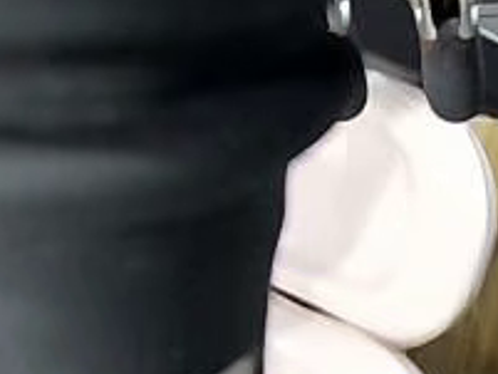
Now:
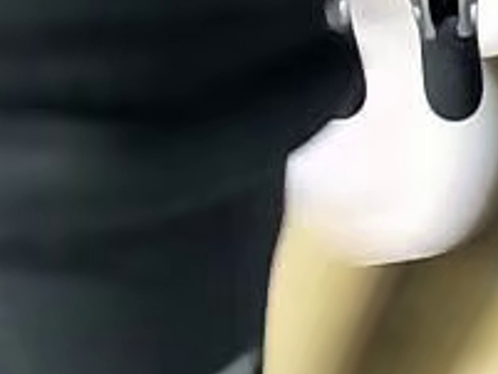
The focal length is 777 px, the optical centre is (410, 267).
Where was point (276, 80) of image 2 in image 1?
on the gripper
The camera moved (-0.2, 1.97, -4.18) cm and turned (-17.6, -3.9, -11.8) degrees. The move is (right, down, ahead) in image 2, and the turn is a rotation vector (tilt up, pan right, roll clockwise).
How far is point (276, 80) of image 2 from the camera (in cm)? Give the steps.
Same point in image 1: it moves with the camera, so can't triangulate
Depth by eye: about 5.6 cm
